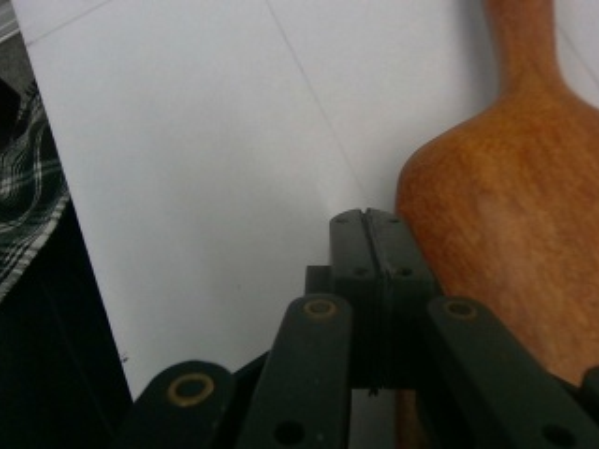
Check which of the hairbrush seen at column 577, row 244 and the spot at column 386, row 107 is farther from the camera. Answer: The spot at column 386, row 107.
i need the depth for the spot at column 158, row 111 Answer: 17.3 centimeters.
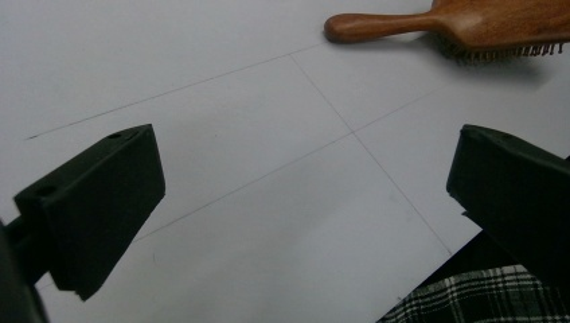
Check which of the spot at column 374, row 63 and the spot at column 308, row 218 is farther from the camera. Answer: The spot at column 374, row 63.
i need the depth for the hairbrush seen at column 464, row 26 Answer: 25.8 centimeters.
